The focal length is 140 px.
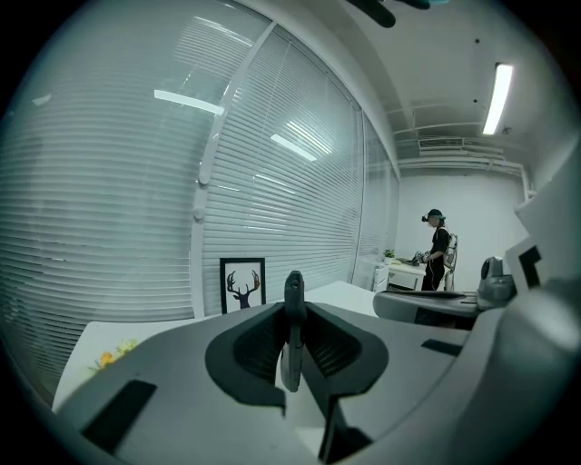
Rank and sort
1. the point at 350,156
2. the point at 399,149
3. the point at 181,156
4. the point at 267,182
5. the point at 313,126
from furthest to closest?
the point at 399,149 → the point at 350,156 → the point at 313,126 → the point at 267,182 → the point at 181,156

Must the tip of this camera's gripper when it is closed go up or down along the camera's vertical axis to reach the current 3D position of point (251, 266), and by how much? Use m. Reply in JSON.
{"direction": "down", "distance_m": 0.058}

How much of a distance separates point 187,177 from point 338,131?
3.068 ft

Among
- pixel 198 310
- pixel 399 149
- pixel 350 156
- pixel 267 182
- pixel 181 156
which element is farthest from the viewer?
pixel 399 149

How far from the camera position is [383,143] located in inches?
59.07

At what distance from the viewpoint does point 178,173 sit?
1.021 ft

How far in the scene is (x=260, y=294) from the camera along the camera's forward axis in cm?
44.4

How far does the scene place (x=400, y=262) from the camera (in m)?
1.570

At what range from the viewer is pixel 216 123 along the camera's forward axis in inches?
13.09

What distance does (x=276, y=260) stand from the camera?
56.5 centimetres

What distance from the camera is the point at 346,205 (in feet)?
2.937

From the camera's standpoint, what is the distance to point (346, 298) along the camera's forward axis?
65.3cm

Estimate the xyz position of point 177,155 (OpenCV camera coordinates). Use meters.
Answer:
(-0.331, -0.227, 0.299)

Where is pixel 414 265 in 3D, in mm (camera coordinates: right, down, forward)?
(1733, 451, 1526)

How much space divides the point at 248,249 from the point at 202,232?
17.1 centimetres

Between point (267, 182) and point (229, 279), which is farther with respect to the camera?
point (267, 182)

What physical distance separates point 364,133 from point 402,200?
7.244 feet

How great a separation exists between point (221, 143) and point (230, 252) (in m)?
0.370

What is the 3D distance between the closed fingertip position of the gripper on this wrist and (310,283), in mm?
661

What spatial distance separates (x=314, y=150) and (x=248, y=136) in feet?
1.199

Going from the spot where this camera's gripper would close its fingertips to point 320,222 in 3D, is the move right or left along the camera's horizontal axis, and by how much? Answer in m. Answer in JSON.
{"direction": "right", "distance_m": 0.152}

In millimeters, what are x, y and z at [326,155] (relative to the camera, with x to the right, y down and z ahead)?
(202, -450, 717)

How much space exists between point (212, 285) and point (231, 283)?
79 mm

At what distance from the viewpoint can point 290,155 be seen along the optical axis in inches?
22.07

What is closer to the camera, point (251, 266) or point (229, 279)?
point (229, 279)

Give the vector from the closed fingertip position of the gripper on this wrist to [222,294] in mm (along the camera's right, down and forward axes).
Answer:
(-216, 132, 262)

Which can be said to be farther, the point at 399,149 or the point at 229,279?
the point at 399,149
